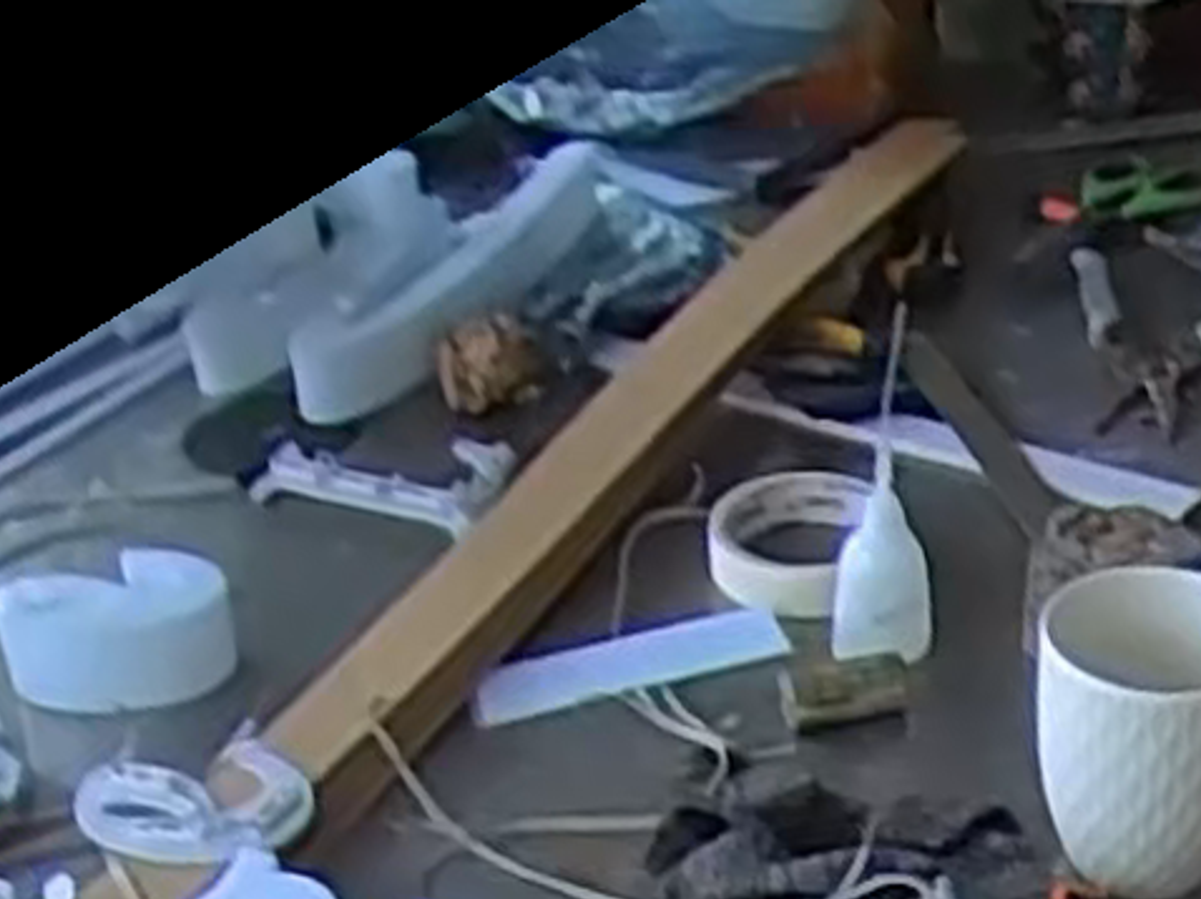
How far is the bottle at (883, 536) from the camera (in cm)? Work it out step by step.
Endpoints: (904, 302), (904, 663)
True size ~ 15.9 cm
Size in pixels = 663 - 302 = 361 px
Focal length ~ 1990 px
Depth = focal length * true size / size in pixels = 1990 * 15.9 / 361 = 87.6 cm
